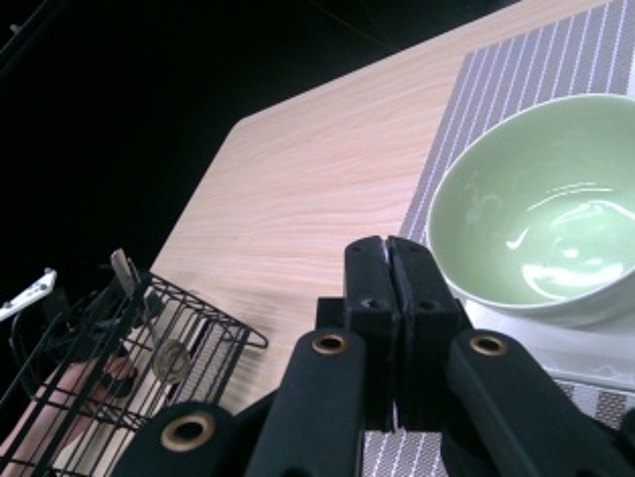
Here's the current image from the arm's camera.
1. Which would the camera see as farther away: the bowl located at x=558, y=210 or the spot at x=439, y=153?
the spot at x=439, y=153
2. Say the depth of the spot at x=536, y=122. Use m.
around 0.238 meters
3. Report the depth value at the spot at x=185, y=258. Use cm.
around 64.8 centimeters
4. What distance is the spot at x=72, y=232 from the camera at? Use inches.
around 45.8 inches
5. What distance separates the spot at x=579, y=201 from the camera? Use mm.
around 248 millimeters
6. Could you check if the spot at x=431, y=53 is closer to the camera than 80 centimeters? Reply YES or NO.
YES
